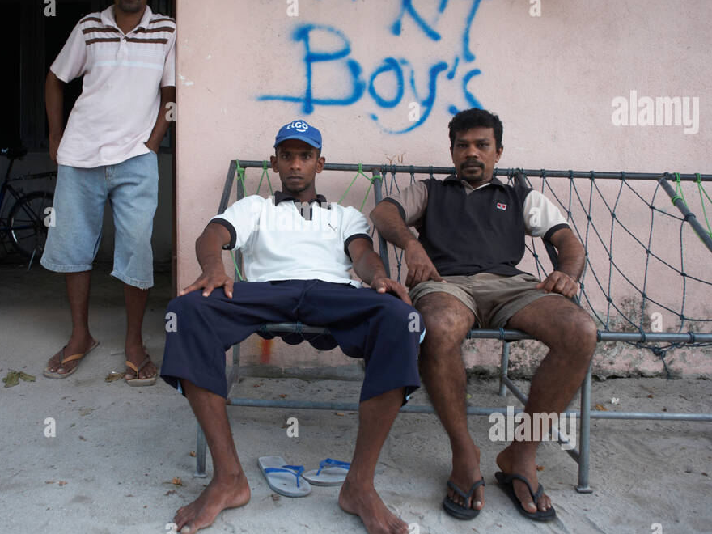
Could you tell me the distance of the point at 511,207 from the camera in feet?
9.58

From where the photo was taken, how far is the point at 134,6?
3305mm

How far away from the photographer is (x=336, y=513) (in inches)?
89.7

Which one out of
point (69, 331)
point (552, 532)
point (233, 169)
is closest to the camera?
point (552, 532)

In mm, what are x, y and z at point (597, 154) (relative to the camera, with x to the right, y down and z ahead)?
(1184, -558, 3629)

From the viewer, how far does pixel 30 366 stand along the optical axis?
3430 mm

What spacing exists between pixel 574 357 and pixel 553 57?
5.78 feet

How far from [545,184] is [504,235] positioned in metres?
0.89

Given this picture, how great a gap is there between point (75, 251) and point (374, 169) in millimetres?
1483

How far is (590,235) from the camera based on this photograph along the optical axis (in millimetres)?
3697

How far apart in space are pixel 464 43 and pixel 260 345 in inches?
70.4

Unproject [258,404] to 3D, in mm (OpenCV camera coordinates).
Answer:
(-365, 514, 2643)

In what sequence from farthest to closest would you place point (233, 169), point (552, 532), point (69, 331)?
1. point (69, 331)
2. point (233, 169)
3. point (552, 532)

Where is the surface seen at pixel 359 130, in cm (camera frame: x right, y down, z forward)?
(1, -67, 350)

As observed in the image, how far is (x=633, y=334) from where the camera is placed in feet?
8.55

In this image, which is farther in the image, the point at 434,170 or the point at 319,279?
the point at 434,170

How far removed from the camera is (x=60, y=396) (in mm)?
3138

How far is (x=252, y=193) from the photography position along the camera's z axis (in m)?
3.54

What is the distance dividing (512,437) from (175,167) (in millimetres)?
1973

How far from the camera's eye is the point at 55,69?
339 centimetres

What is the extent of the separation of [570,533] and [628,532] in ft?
0.60

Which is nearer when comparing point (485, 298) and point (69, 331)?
point (485, 298)
